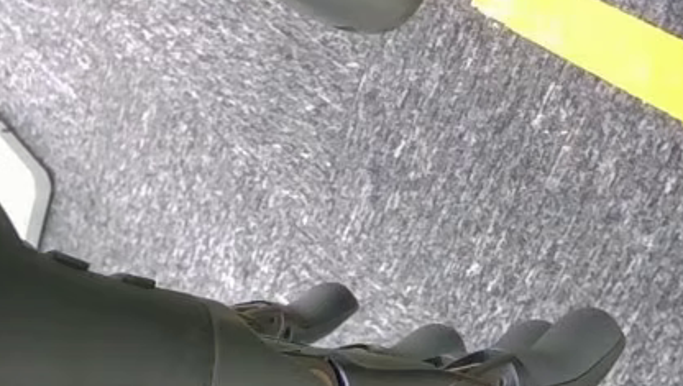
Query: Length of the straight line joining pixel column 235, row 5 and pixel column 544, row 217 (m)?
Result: ~0.535 m
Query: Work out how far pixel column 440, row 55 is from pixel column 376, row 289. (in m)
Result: ~0.304 m
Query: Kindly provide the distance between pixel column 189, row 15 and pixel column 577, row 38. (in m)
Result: ~0.612 m
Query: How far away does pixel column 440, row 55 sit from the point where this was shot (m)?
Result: ~0.780 m
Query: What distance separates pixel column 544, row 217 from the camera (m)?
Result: ~0.722 m
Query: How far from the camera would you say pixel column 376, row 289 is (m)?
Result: ~0.893 m
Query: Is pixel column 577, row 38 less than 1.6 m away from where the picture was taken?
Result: yes
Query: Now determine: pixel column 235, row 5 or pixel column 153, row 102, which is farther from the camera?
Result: pixel column 153, row 102
